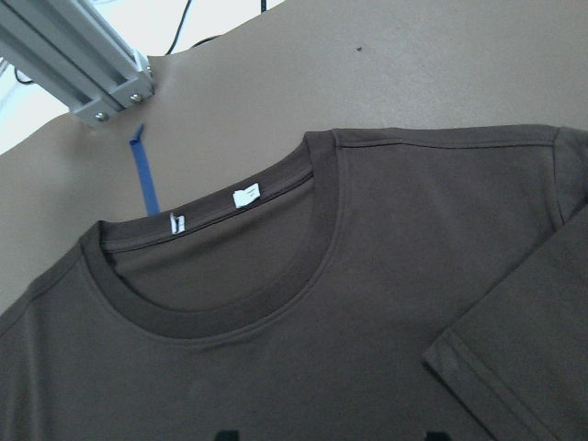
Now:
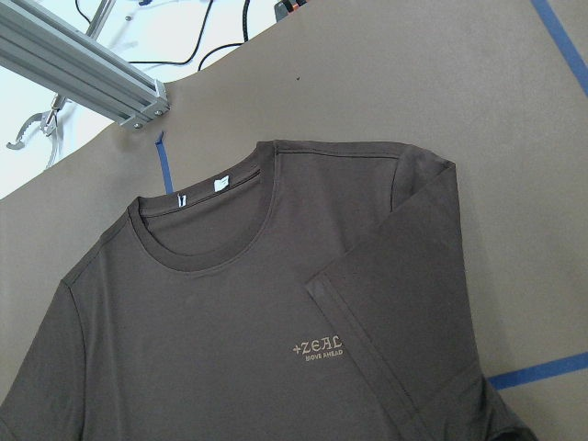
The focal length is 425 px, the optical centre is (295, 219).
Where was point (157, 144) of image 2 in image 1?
[133, 144]
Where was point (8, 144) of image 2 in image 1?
out of view
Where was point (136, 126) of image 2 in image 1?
[99, 117]
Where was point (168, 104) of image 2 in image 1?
[152, 86]
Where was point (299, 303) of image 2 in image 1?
[409, 387]
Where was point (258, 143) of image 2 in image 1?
[307, 134]
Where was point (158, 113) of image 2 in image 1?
[136, 98]
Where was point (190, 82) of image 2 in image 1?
[187, 58]
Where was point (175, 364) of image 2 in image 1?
out of view
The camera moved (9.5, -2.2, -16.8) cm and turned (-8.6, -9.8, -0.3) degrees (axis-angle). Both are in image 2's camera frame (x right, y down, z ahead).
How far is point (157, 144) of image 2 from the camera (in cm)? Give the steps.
In image 1: (133, 144)
Lens distortion: small
With the camera's turn undone = (133, 144) rotated by (8.6, 9.8, 0.3) degrees = (208, 81)
Disparity in y = 81 - 144 = -63 px
Pixels from centre = 81 - 219 = -138 px
Depth = (focal length × move down - pixels from centre × move ahead) / disparity = (425 × (-2.2) - (-138) × (-16.8)) / (-63) = (-935 - 2318.4) / (-63) = -3253.4 / (-63) = 51.6 cm
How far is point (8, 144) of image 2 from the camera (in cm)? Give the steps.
In image 1: out of view, so can't triangulate
Estimated depth ≈ 81.3 cm
